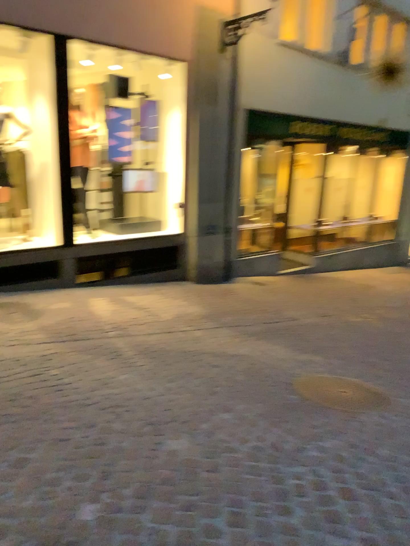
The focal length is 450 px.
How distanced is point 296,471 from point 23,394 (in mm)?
1665

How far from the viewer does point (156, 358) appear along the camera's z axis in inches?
144

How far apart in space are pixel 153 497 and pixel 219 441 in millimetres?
586

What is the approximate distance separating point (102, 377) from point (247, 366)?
46.5 inches

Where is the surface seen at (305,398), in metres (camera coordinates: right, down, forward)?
(0.69, 0.91, 3.11)

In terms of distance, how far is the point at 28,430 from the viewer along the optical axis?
236cm

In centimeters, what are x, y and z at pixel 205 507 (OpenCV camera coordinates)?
(0, 100, 188)

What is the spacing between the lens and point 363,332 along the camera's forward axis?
4938mm

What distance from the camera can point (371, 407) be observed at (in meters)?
3.07

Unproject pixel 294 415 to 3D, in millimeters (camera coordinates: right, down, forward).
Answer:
(565, 931, 2826)

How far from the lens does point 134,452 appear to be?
225 cm

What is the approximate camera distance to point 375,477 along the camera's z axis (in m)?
2.21

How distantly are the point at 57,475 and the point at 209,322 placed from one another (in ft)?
9.91

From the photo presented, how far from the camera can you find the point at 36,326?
414 cm

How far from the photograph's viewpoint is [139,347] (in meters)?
3.87

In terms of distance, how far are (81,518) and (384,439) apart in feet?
5.71

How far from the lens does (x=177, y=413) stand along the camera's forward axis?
8.85ft
